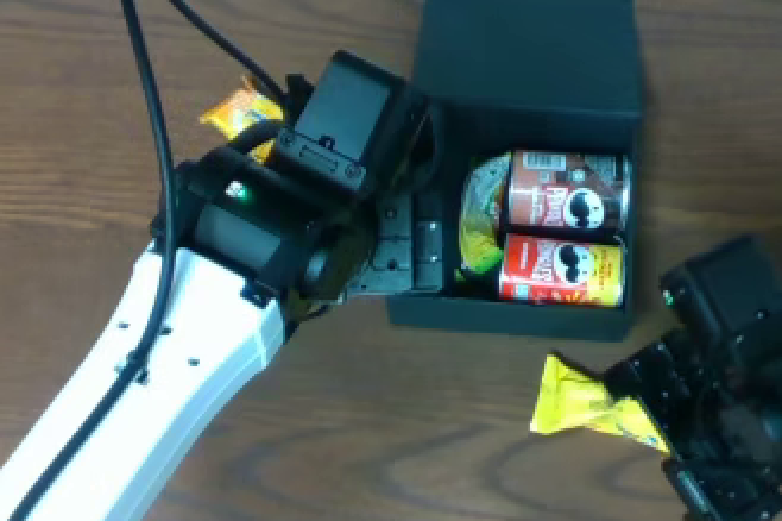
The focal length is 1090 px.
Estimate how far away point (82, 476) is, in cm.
42.3
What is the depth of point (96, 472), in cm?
42.6
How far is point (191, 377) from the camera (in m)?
0.448
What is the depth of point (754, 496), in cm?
69.3
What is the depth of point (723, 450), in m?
0.647
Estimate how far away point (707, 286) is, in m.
0.604
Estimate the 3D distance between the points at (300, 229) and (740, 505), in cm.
36.2
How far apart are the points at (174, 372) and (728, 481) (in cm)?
38.6
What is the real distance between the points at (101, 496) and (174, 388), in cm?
5.1
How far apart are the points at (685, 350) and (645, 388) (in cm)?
5.6
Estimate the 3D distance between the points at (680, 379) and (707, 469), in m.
0.061
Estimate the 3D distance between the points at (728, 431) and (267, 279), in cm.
30.2
